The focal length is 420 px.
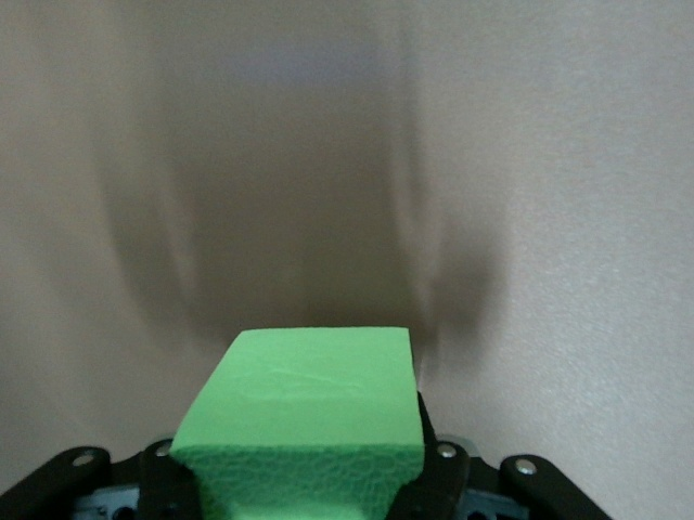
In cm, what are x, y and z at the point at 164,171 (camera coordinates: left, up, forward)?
(7.2, 3.6, 16.2)

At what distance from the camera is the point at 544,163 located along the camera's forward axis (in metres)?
0.129

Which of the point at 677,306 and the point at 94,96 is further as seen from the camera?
the point at 94,96

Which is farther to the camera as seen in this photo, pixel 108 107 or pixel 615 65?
pixel 108 107

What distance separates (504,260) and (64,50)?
0.588 feet

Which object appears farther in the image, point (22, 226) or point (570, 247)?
point (22, 226)

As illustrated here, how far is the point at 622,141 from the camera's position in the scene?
0.123 meters

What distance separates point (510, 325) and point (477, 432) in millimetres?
47

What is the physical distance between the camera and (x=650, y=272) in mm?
131

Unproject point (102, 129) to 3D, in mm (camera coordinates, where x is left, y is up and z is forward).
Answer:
(97, 53, 163)

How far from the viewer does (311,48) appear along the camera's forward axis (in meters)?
0.136

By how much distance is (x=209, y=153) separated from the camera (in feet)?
0.510

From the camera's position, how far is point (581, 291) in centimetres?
13.8

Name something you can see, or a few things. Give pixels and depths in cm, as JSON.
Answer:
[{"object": "bright green foam cube", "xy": [305, 417], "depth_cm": 10.6}]

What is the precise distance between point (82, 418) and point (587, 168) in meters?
0.251

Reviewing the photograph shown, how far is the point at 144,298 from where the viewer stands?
182 mm

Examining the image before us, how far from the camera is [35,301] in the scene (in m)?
0.197

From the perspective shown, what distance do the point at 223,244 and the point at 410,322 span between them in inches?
3.07
